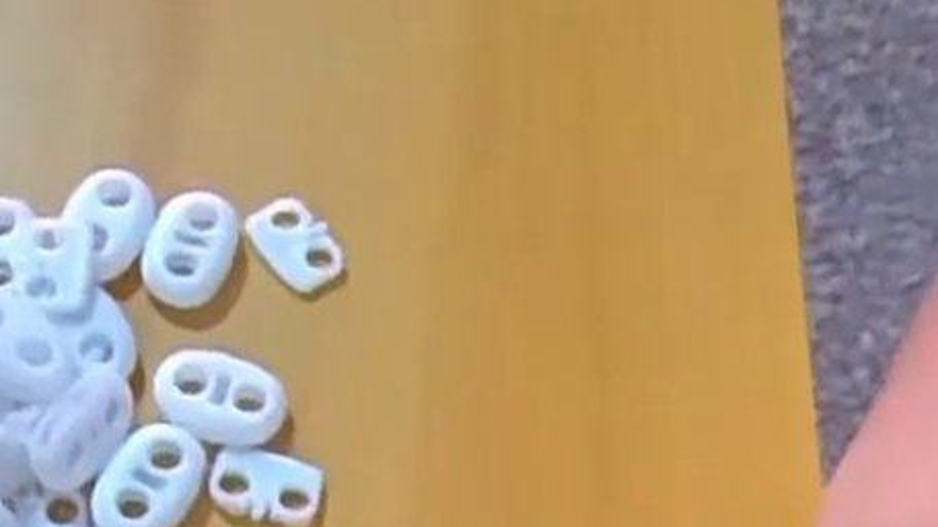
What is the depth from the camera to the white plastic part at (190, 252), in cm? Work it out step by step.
Edges: (191, 191), (191, 312)
Physical span across the view ≈ 2.1 cm
Span in the image = 312 - 191 = 121 px
Focal length ≈ 1570 px
Depth = focal length · physical span / span in the image = 1570 · 2.1 / 121 = 27.2 cm
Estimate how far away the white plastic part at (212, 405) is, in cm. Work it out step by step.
Edges: (152, 398), (286, 398)
Physical span across the view ≈ 2.2 cm
Span in the image = 286 - 152 = 134 px
Depth = focal length · physical span / span in the image = 1570 · 2.2 / 134 = 25.8 cm
